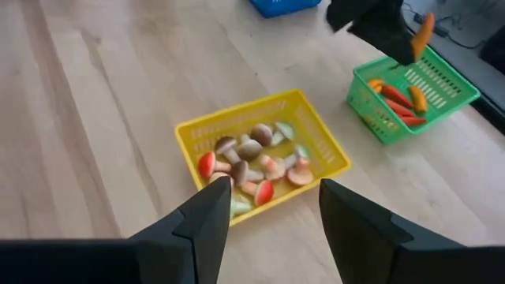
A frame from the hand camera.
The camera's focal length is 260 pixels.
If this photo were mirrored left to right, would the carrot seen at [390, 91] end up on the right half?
No.
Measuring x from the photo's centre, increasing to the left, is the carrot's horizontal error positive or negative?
Negative.
